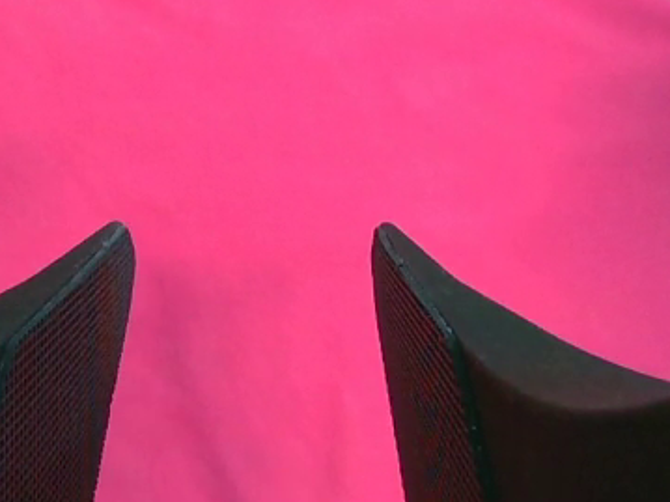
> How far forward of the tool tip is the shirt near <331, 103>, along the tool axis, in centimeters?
12.5 centimeters
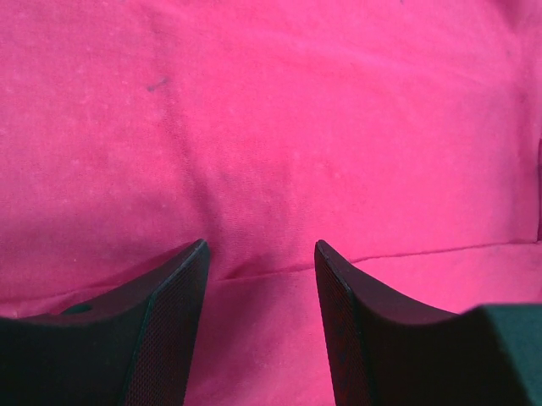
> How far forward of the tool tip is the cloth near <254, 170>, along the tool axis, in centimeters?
3.8 centimeters
